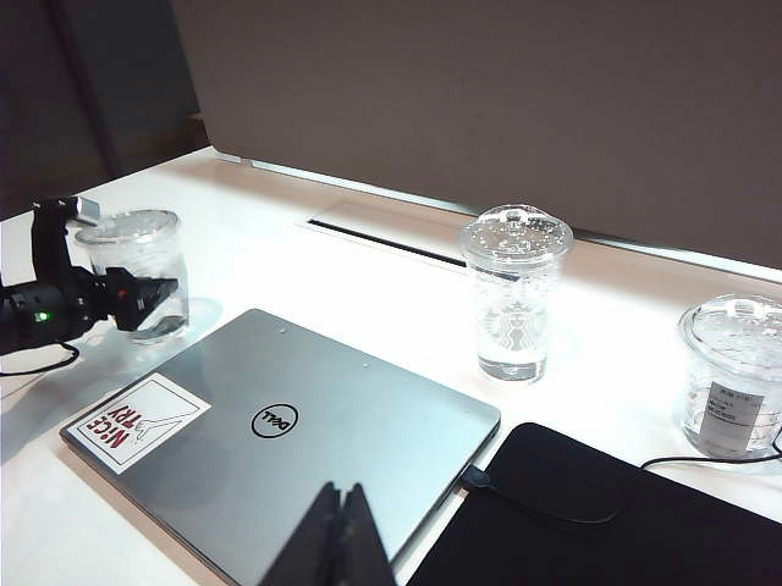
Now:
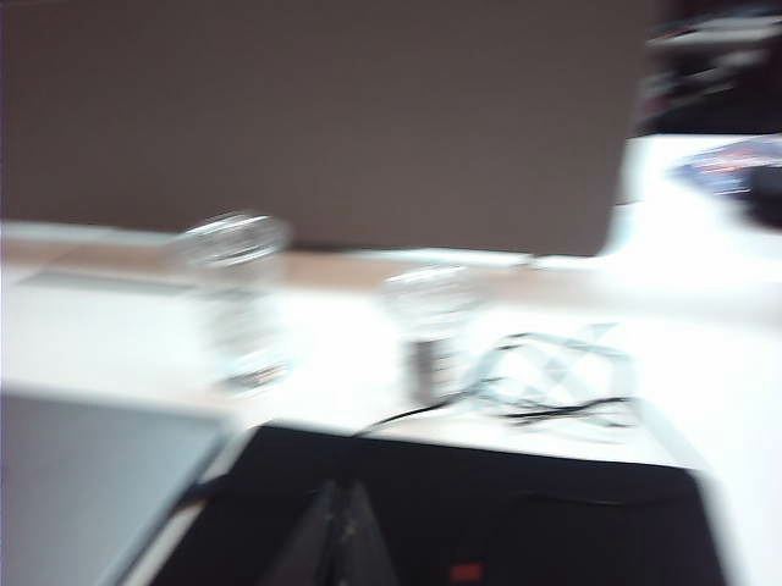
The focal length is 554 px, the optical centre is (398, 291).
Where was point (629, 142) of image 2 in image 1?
out of view
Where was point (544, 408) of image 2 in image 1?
out of view
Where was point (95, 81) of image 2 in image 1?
[392, 43]
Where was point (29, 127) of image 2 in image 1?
[325, 82]
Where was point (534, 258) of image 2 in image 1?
out of view
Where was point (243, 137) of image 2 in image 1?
[525, 110]
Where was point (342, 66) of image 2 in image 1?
[660, 40]
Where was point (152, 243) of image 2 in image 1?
[411, 202]
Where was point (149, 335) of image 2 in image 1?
[410, 300]
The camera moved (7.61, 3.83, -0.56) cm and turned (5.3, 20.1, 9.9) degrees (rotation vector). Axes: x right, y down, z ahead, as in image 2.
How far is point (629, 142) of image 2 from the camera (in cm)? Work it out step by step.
In image 1: out of view, so can't triangulate
Depth by eye: about 62.1 cm
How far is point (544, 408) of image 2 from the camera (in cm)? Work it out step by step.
In image 1: out of view, so can't triangulate
Depth by eye: about 48.9 cm
